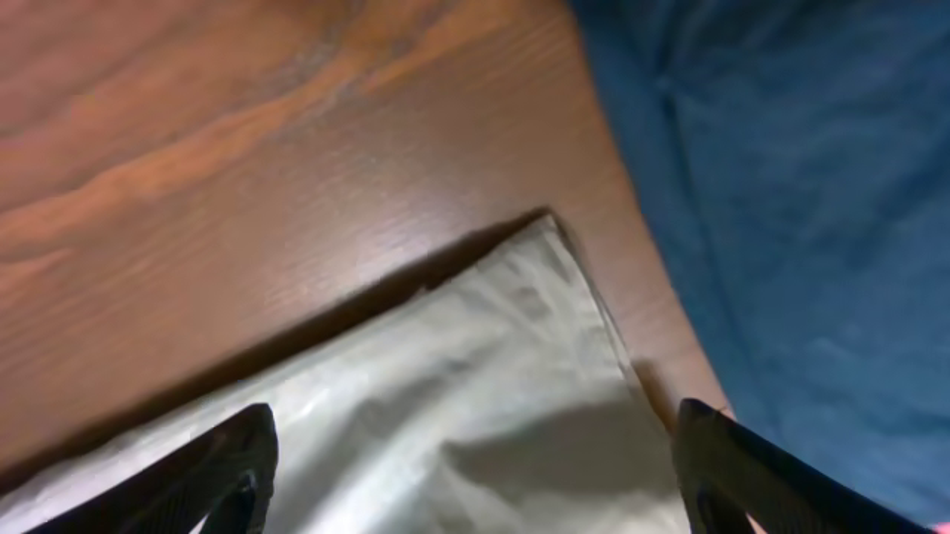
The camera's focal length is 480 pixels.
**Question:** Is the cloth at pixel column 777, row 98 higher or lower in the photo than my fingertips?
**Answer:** Higher

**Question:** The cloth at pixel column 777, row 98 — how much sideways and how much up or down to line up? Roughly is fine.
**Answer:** Right by 4 inches, then up by 2 inches

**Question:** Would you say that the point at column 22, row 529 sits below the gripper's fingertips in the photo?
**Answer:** Yes

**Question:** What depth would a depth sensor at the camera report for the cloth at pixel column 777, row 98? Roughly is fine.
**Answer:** Approximately 7 inches

